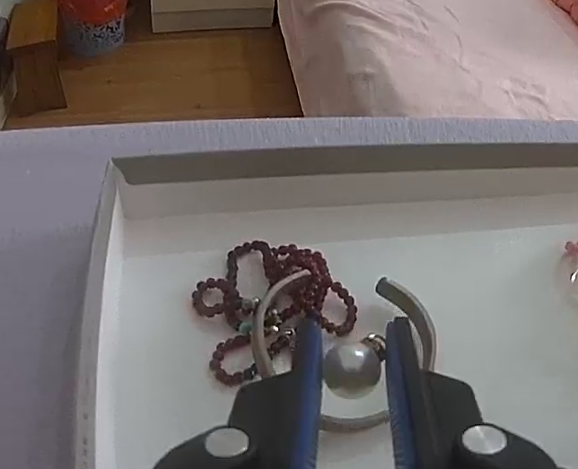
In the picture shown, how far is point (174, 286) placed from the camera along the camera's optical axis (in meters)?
0.216

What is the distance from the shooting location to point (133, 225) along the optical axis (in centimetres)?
23.1

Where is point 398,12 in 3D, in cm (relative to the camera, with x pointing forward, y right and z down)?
(106.3, 22.0, -46.2)

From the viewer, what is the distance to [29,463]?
165mm

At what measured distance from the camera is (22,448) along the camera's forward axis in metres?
0.168

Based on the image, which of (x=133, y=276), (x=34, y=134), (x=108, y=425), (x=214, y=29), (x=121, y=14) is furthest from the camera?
(x=214, y=29)

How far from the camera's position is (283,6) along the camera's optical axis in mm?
1573

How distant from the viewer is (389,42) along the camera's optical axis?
97.5cm

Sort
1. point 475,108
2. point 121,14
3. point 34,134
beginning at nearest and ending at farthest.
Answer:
1. point 34,134
2. point 475,108
3. point 121,14

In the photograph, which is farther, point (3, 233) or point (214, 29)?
point (214, 29)

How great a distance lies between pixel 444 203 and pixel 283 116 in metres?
1.295

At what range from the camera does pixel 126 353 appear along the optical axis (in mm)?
194

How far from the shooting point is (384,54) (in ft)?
3.101

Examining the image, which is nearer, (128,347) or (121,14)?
(128,347)

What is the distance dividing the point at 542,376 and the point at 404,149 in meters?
0.114

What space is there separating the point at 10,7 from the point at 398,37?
122.2 cm

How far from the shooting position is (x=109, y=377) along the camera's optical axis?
0.178 meters

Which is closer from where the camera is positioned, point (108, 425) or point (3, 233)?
point (108, 425)

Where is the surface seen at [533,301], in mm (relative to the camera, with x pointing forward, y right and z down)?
(219, 104, 30)

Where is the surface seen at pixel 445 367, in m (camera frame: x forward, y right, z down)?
(0.198, 0.058, 0.051)

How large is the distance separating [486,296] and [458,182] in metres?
0.059

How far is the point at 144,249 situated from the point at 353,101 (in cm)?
79.5

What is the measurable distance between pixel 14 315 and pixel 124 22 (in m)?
1.721
